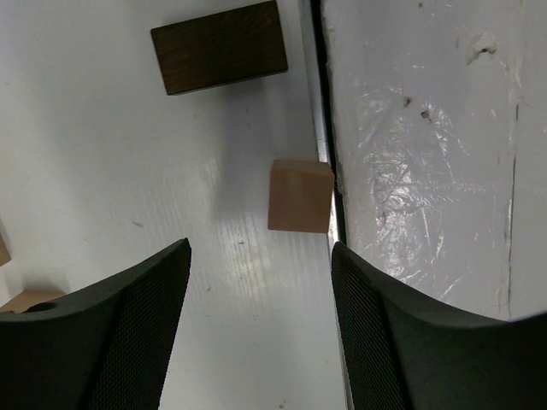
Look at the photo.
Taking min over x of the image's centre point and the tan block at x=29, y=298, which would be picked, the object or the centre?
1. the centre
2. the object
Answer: 2.
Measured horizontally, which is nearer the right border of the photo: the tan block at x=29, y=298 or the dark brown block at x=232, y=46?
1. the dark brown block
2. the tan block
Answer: 1.
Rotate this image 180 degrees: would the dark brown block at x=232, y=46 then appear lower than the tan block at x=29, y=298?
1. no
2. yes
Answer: 2.
